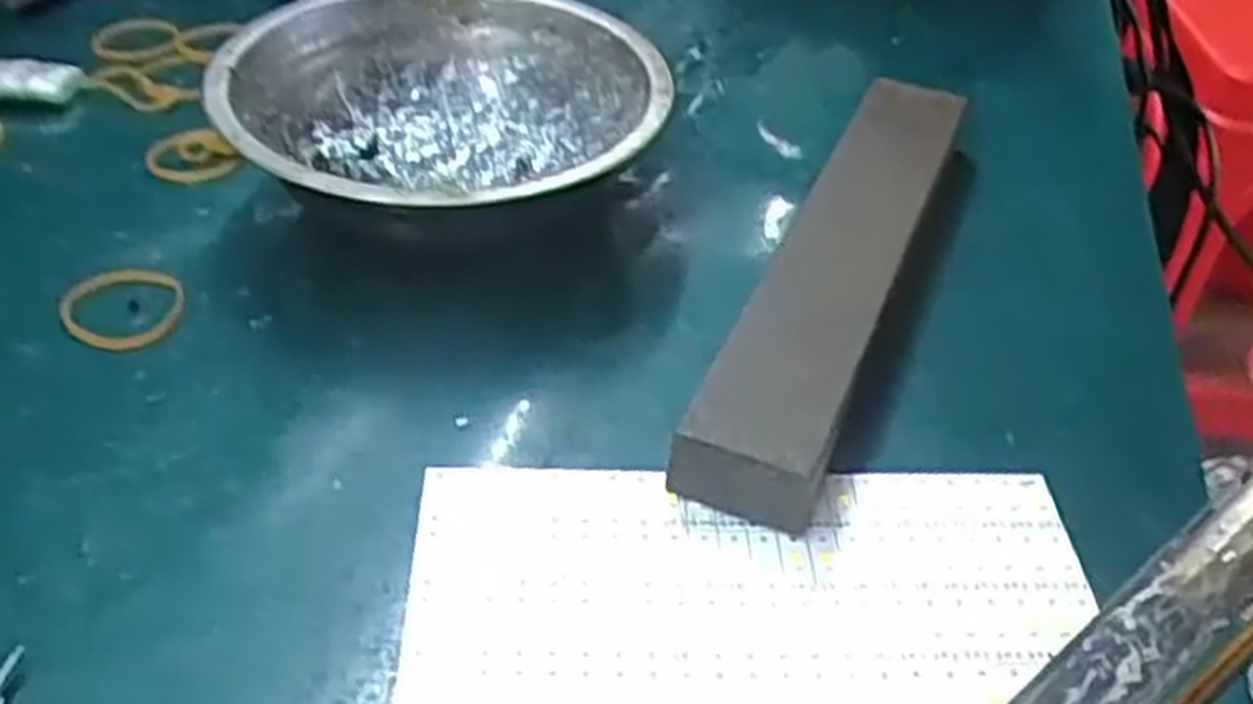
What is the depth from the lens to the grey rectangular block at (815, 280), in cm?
31.6
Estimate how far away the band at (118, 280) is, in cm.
30.3
